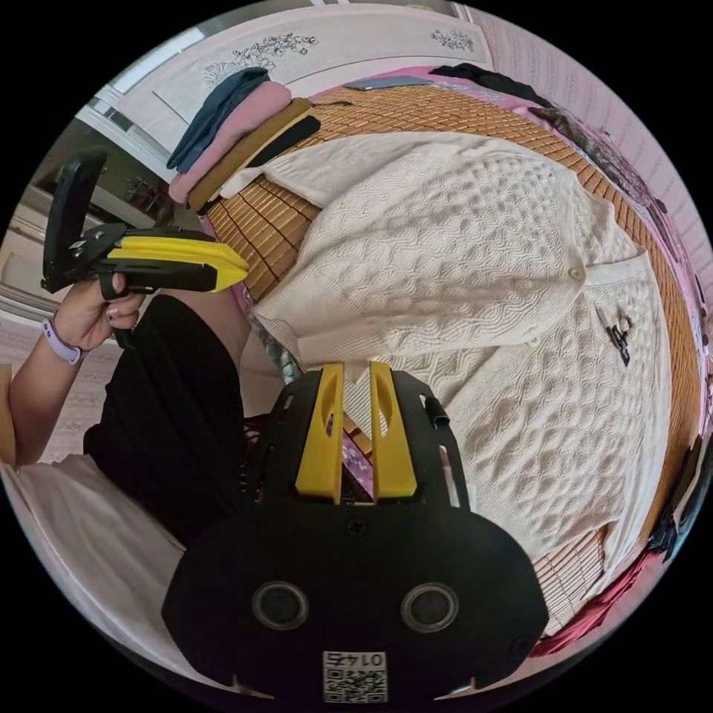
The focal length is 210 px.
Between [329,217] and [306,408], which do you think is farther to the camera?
[329,217]

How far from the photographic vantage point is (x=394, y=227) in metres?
0.20

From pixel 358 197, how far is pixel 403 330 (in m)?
0.19

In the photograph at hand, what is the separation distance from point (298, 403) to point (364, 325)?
0.343ft

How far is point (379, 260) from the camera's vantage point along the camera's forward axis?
0.20 m

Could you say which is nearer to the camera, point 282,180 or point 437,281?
point 437,281

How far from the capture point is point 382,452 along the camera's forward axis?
0.07m

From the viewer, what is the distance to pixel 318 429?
0.08 meters

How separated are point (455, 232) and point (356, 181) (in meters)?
0.16

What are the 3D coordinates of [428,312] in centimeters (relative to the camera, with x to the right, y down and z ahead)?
(6.3, -4.2, 16.8)

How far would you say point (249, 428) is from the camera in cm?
33.7

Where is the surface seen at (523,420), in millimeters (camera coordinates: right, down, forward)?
(158, 55, 153)

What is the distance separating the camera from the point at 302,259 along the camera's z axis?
22.1 centimetres

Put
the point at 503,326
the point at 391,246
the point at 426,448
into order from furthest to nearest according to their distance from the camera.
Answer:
the point at 391,246 → the point at 503,326 → the point at 426,448

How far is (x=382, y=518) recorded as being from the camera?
45 millimetres

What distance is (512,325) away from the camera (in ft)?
0.48

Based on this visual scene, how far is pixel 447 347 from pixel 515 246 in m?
0.16

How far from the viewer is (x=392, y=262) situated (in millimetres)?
200

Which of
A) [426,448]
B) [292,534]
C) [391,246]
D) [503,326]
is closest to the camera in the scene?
[292,534]

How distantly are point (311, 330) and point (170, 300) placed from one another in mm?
220

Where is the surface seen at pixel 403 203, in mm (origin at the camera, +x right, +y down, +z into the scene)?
(60, -191, 207)

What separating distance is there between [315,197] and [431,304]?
0.750ft

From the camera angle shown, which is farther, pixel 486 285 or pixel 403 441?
pixel 486 285
